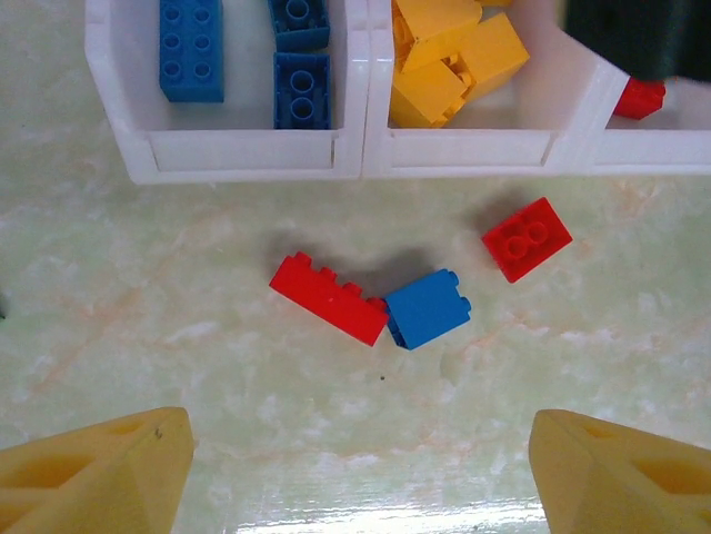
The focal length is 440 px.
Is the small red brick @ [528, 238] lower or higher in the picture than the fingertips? In the picture, the small red brick @ [528, 238] appears higher than the fingertips.
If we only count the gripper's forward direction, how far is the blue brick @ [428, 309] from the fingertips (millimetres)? The blue brick @ [428, 309]: 127 millimetres.
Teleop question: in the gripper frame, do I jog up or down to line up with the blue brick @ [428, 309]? In the end effector's frame, the vertical direction toward the blue brick @ [428, 309] is down.
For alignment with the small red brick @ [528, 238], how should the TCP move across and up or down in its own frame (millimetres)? You'd move 98 millimetres to the right and 39 millimetres down.
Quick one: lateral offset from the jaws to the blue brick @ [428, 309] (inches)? Should be 1.4 inches to the right.
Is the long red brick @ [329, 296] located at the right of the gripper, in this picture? no
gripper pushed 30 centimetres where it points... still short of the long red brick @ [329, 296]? no
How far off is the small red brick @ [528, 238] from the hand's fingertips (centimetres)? Roughly 19.8 centimetres.
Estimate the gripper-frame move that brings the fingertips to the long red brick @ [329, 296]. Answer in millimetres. In the end effector's own frame, reaching the long red brick @ [329, 296] takes a move of 17 millimetres to the left, 54 millimetres down and 125 millimetres forward.
